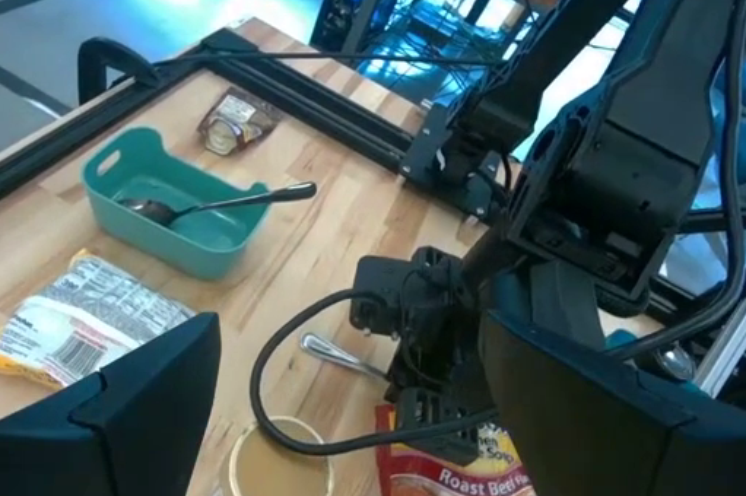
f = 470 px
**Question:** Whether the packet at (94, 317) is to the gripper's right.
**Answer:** no

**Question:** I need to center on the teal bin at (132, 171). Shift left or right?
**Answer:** Left!

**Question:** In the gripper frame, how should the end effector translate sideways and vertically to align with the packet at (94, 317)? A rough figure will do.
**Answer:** Move 0.17 m left and 0.10 m down.

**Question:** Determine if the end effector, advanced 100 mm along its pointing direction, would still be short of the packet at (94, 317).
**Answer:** yes

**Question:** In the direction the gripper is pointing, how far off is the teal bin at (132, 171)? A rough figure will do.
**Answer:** 0.37 m more.

